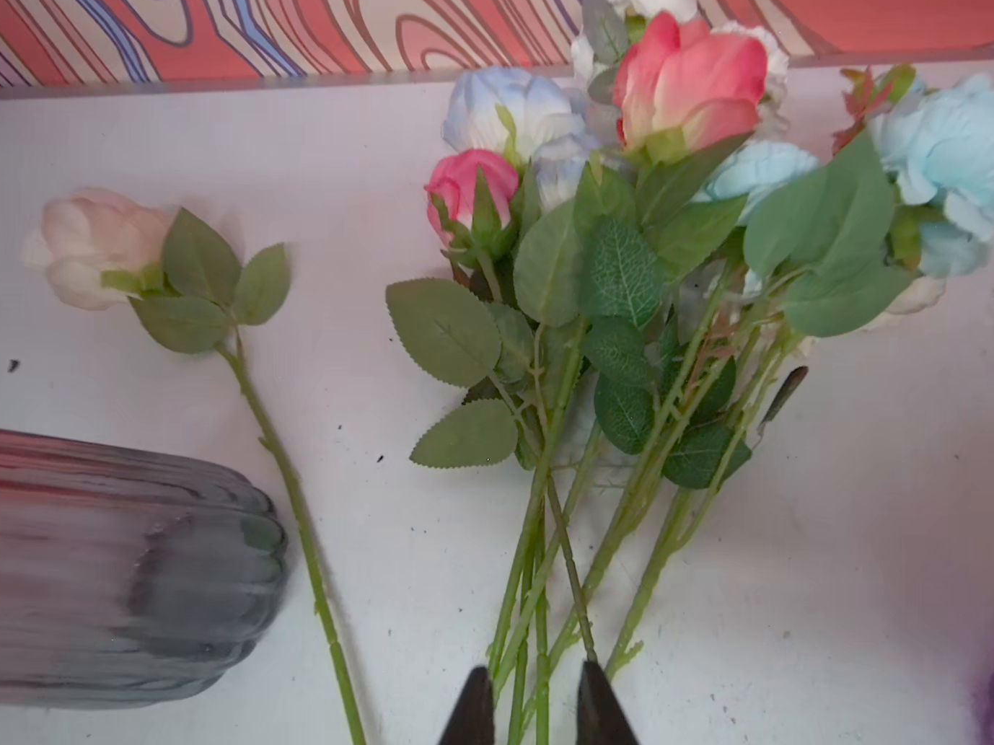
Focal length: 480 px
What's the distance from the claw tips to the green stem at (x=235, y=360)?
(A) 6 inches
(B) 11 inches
B
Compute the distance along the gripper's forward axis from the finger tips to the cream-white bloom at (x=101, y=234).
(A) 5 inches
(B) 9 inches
B
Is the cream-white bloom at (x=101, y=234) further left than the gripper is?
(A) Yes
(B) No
A
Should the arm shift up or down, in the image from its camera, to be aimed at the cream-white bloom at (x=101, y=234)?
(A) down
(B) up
B
